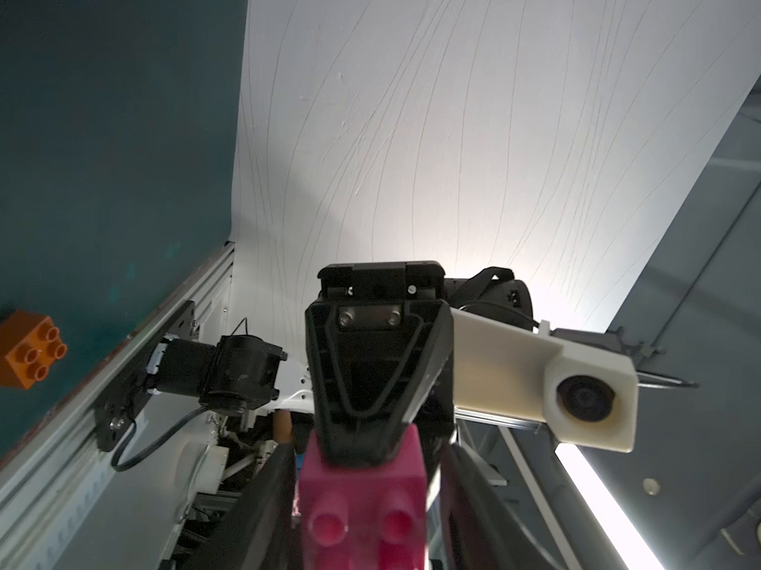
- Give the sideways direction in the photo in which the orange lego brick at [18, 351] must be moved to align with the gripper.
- Right.
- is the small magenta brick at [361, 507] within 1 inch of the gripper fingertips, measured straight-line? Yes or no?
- Yes.
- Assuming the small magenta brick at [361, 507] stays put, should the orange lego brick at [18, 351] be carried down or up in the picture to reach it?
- Down.
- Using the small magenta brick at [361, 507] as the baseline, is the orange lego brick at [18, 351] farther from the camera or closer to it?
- Farther.
